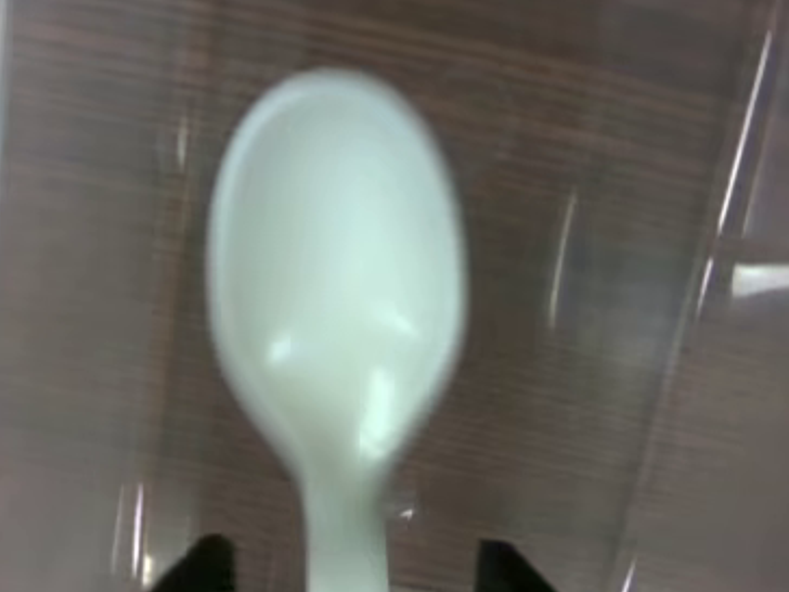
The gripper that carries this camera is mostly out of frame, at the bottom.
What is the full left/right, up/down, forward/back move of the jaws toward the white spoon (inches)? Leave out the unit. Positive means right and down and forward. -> [-0.2, -1.1, 2.2]
